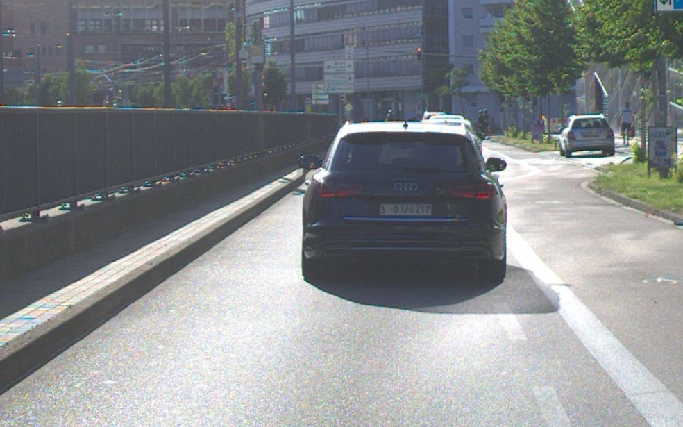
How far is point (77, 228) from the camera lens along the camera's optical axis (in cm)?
2154

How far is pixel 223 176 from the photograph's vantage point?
1445 inches

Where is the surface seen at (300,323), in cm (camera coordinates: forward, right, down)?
(1757, -30, 80)

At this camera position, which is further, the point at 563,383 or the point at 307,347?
the point at 307,347

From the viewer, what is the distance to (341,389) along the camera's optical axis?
43.7 feet

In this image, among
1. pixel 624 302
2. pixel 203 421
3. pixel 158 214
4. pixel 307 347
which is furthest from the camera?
pixel 158 214

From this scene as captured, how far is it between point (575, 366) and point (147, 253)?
9.54m

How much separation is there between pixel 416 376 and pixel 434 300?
5811 mm

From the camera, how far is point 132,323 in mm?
17398

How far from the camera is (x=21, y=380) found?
42.8ft

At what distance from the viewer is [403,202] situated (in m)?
20.2

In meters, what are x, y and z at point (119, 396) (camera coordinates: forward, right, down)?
(12.87, -1.19, 0.97)

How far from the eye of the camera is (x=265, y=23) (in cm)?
5373

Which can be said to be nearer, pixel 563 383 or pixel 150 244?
pixel 563 383

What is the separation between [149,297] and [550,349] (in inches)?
173

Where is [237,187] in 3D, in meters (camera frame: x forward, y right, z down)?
(38.93, -1.70, -0.43)

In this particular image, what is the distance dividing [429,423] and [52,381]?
2.77m

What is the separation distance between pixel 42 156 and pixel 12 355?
734 centimetres

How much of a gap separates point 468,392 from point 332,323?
4433 millimetres

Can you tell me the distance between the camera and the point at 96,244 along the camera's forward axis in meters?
22.8

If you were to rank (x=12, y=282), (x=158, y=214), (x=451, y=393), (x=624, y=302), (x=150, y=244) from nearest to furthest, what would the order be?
(x=451, y=393), (x=12, y=282), (x=624, y=302), (x=150, y=244), (x=158, y=214)

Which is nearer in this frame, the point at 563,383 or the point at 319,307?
the point at 563,383

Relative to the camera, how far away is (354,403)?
41.2 ft
